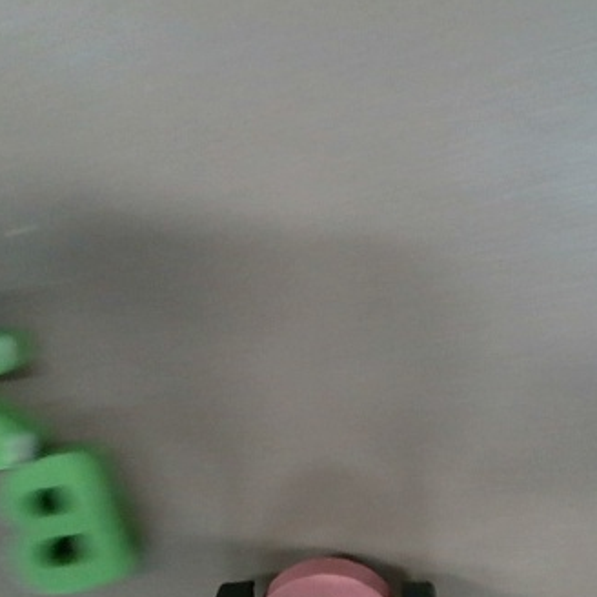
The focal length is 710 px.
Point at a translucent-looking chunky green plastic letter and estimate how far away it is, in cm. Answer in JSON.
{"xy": [73, 543], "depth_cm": 16.2}
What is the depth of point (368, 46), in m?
0.144
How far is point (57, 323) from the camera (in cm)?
15.4
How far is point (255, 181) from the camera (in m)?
0.148
